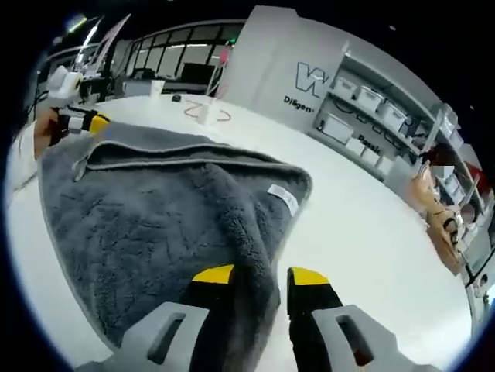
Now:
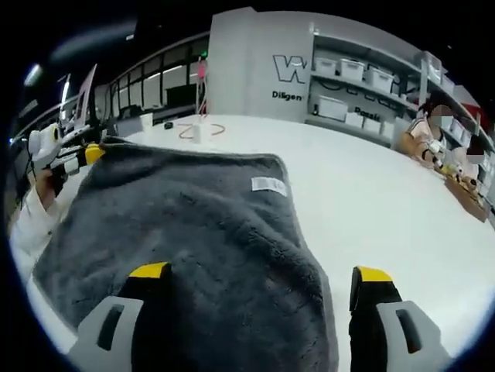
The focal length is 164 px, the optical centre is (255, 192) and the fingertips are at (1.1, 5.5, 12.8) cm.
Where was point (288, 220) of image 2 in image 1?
[279, 235]
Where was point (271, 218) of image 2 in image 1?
[264, 222]
